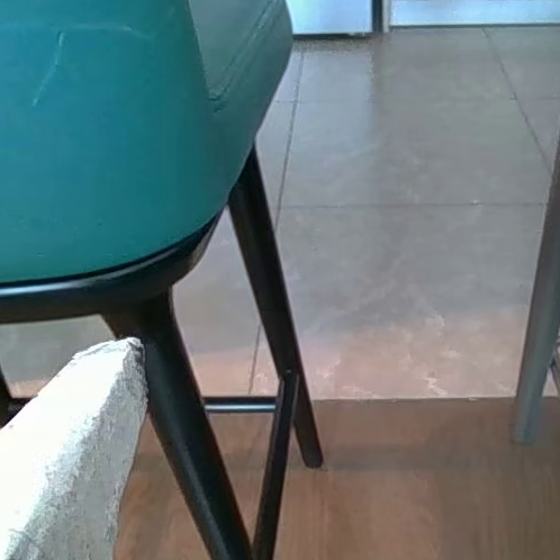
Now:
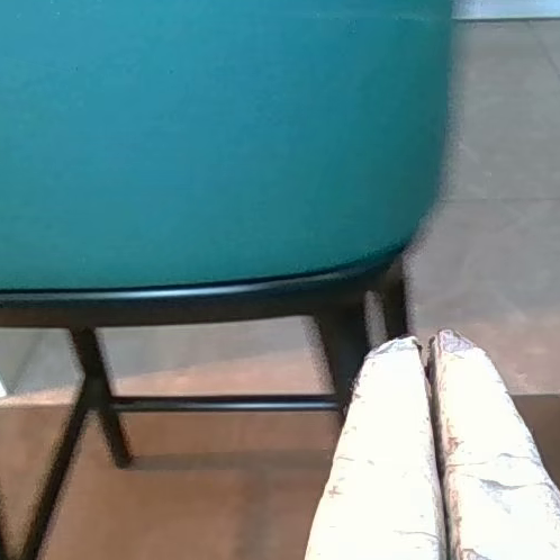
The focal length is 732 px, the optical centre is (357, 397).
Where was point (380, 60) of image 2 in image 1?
[74, 69]
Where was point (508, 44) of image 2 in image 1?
[461, 50]
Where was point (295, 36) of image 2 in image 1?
out of view
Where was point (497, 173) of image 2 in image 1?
[434, 178]
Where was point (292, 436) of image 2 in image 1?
hidden
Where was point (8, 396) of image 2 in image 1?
out of view
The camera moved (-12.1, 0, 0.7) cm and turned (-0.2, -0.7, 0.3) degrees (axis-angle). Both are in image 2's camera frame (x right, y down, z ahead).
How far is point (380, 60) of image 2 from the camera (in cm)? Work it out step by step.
Match in image 1: (74, 69)
Lens distortion: small
Corrected for the turn = (74, 69) rotated by (0.2, 0.7, -0.3) degrees = (82, 69)
Parallax in x = 82 − 380 = -298 px
Pixels from centre = 82 − 357 = -275 px
Depth = (focal length × move right − pixels from centre × move ahead) / parallax = (732 × (-12.1) − (-275) × 0.7) / (-298) = (-8857.2 − (-192.5)) / (-298) = -8664.7 / (-298) = 29.1 cm
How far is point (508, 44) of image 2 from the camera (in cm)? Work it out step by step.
Match in image 1: (461, 50)
Lens distortion: small
Corrected for the turn = (461, 50) rotated by (0.2, 0.7, -0.3) degrees = (468, 46)
Parallax in x = 468 − 508 = -40 px
Pixels from centre = 468 − 357 = 111 px
Depth = (focal length × move right − pixels from centre × move ahead) / parallax = (732 × (-12.1) − 111 × 0.7) / (-40) = (-8857.2 − 77.7) / (-40) = -8934.9 / (-40) = 223.4 cm
